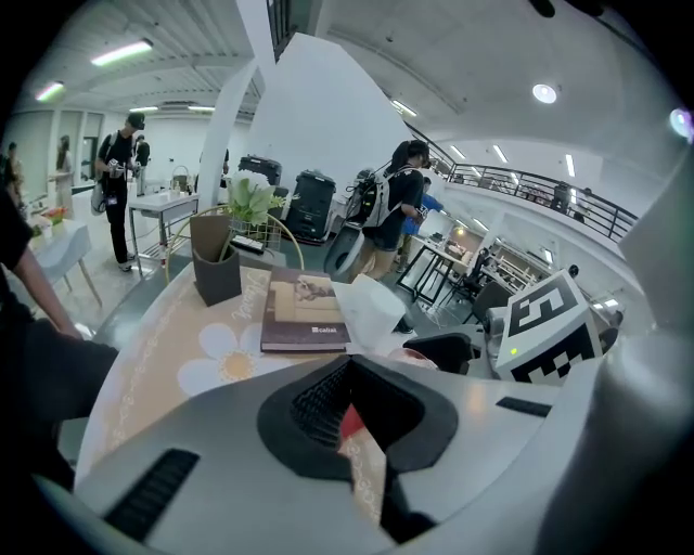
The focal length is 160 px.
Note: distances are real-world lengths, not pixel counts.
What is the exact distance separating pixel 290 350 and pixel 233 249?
0.228 m

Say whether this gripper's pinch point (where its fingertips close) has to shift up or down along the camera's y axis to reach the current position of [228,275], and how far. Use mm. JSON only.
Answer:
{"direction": "up", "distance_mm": 54}

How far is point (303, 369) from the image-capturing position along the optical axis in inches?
3.30

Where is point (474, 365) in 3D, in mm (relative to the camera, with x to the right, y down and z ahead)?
(112, 80, 113)

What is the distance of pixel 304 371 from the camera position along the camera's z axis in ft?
0.269

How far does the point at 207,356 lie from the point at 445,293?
10.621 feet

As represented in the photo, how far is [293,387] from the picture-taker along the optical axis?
65 mm

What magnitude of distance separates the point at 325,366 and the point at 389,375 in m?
0.037

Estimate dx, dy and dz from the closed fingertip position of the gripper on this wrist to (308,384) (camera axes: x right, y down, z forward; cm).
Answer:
(-2.7, -0.1, -4.1)

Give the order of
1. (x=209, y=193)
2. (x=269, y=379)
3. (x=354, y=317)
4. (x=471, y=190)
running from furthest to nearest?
(x=471, y=190) > (x=209, y=193) > (x=354, y=317) > (x=269, y=379)

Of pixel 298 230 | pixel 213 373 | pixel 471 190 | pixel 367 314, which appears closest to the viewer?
pixel 213 373

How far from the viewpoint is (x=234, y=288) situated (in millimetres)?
308

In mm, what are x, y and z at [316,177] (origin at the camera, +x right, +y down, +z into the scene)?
(-450, -1414, 2098)

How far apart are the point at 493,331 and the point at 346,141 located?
3.359m

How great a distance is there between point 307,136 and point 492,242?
4752 mm

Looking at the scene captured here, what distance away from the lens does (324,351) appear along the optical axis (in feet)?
0.933

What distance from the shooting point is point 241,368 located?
20.5 cm

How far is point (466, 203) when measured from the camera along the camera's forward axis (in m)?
3.780

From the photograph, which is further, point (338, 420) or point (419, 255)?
point (419, 255)

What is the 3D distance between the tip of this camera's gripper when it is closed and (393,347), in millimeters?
286

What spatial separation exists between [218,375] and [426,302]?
2479 mm

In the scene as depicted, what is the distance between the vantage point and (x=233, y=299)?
1.011 ft

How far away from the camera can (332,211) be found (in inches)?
113.06

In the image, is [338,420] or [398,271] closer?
[338,420]

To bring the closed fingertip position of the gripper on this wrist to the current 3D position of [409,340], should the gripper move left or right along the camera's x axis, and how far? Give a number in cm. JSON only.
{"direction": "right", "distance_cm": 7.7}

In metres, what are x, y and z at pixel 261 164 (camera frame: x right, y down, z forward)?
(-1.112, -1.456, 1.731)
